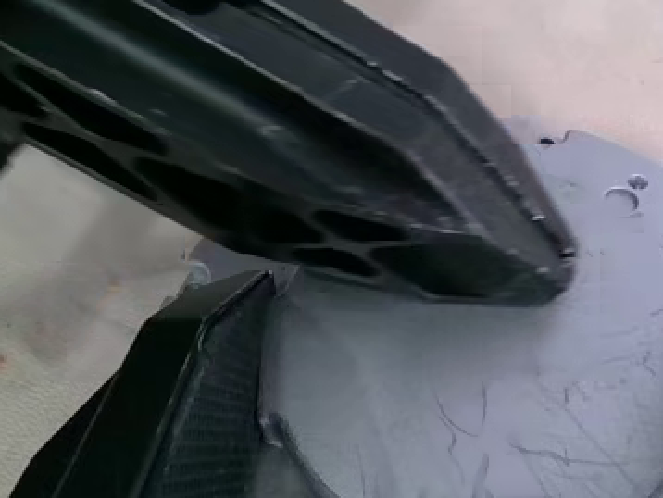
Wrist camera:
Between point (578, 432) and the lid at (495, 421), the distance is 0.4 inches.
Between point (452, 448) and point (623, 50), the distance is 4.9 inches.
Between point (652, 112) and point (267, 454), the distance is 4.7 inches.
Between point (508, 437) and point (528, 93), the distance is 3.9 inches.
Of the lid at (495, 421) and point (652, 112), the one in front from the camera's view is the lid at (495, 421).
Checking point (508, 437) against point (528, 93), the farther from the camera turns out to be point (528, 93).
